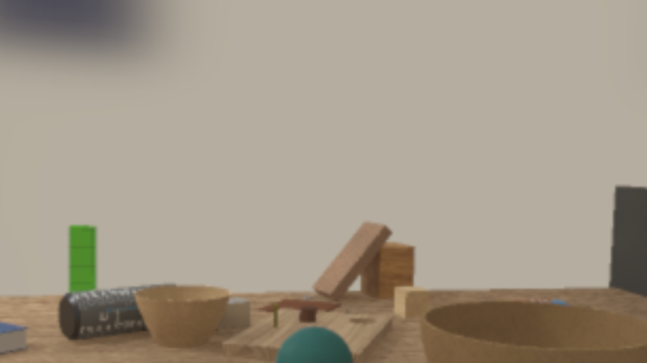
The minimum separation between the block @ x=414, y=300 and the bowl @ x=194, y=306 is 25.8 centimeters.
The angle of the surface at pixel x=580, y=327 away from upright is 11°.
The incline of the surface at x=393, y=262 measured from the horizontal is 90°.
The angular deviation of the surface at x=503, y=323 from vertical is 13°.
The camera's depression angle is 2°.
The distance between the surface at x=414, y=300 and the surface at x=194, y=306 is 33.4 centimeters.
